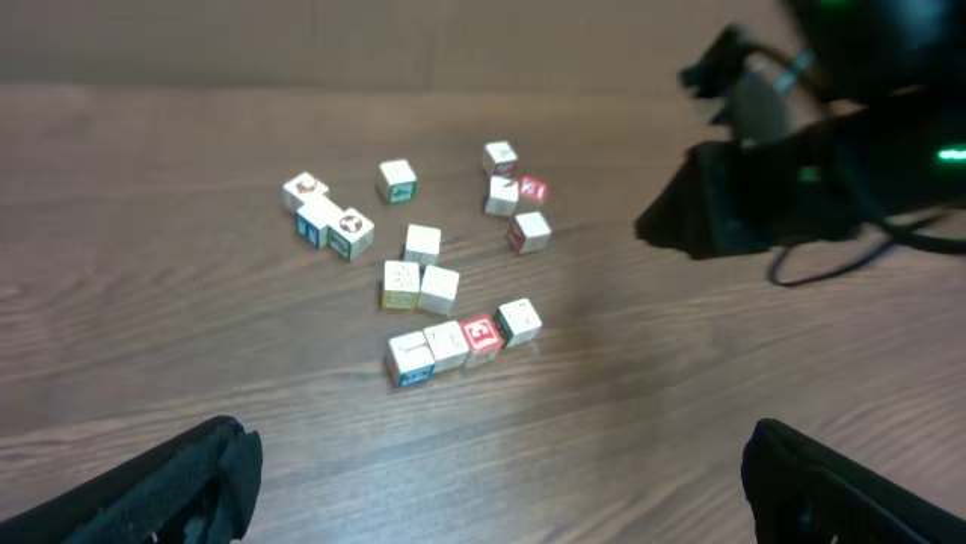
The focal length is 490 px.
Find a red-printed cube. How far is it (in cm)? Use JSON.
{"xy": [480, 331], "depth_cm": 41.5}
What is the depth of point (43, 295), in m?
0.369
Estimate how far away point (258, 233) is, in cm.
45.1
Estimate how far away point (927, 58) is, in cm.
19.5
